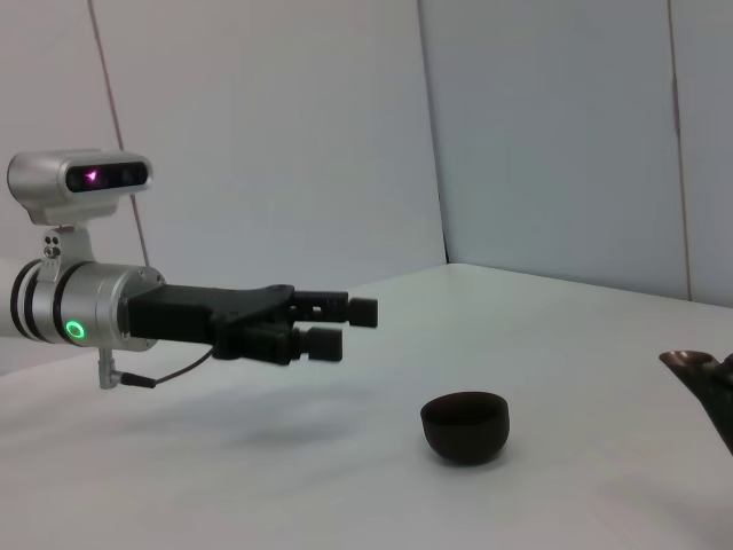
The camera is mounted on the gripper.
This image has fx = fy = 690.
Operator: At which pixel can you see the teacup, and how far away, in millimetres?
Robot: column 466, row 425, 382 millimetres
